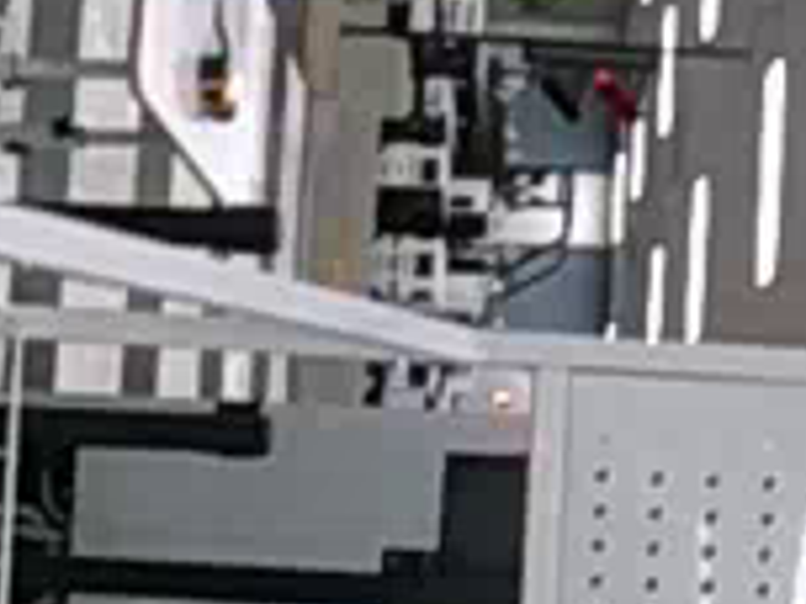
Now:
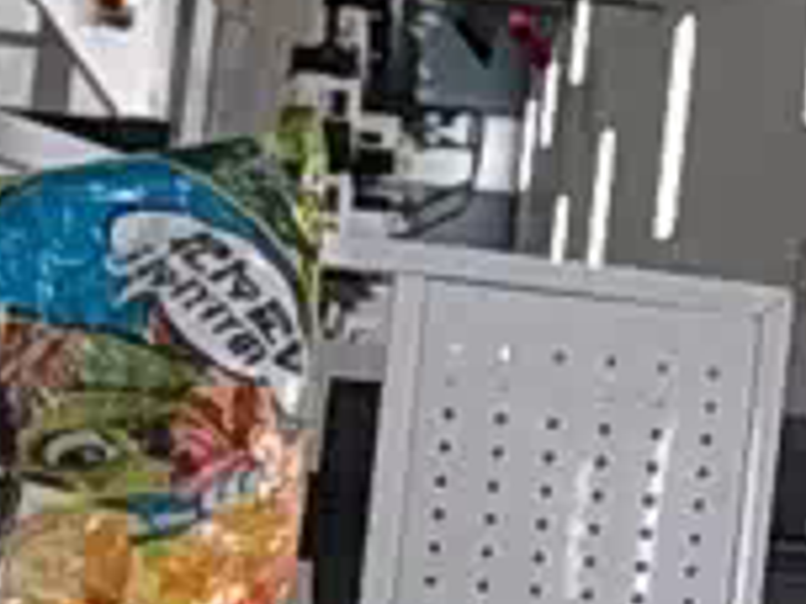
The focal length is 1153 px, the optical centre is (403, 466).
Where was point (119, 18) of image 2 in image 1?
[221, 111]
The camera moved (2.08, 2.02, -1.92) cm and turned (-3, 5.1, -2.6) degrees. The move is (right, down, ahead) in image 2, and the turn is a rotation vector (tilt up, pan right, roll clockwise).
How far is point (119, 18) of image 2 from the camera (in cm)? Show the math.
In image 1: (221, 111)
Lens distortion: small
Without the rotation = (221, 111) rotated by (3, -5.1, 2.6) degrees = (128, 26)
Shift in x = 128 - 119 = 9 px, too small to triangulate
Depth by eye: about 162.3 cm
